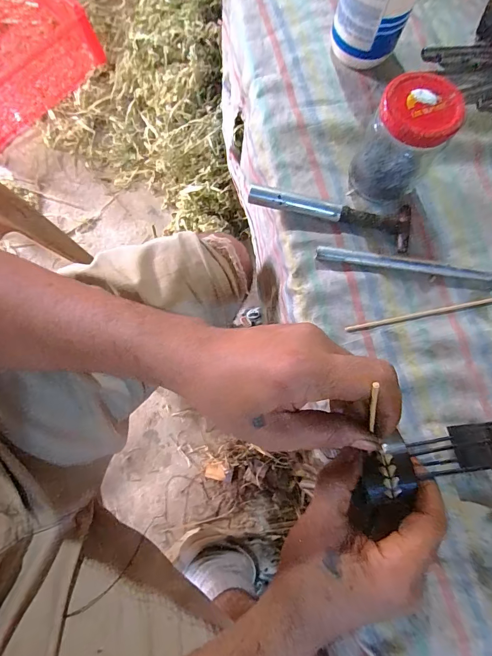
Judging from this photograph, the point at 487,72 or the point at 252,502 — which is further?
the point at 252,502

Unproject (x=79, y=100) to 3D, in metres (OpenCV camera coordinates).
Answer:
(-0.463, -0.634, 0.976)

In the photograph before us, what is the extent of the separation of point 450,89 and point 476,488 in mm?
326

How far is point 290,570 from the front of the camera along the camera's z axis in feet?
0.737

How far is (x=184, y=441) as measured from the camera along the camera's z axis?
808mm

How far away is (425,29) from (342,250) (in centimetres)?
31.5

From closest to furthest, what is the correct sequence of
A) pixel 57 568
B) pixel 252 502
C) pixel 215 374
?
pixel 215 374
pixel 57 568
pixel 252 502

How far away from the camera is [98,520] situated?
1.234ft

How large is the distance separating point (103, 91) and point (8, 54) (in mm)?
462

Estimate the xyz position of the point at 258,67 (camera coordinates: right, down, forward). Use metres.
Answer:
(0.013, -0.289, 0.388)

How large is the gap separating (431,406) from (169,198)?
32.86 inches

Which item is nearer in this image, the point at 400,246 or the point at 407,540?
the point at 407,540

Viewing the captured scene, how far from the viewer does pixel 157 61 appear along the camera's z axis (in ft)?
2.808

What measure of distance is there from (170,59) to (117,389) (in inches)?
34.23

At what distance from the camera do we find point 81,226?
94.0cm

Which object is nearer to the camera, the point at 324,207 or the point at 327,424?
the point at 327,424

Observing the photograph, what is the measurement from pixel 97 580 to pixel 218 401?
264 millimetres

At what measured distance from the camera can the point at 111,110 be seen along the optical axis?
954 millimetres

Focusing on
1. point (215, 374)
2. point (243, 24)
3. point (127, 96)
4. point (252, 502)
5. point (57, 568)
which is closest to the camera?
point (215, 374)

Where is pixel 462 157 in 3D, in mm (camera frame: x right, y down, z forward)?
(224, -176, 361)

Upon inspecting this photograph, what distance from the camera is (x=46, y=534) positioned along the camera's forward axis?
32.4 centimetres

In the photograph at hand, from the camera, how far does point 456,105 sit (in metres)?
0.269

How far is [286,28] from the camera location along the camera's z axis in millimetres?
395
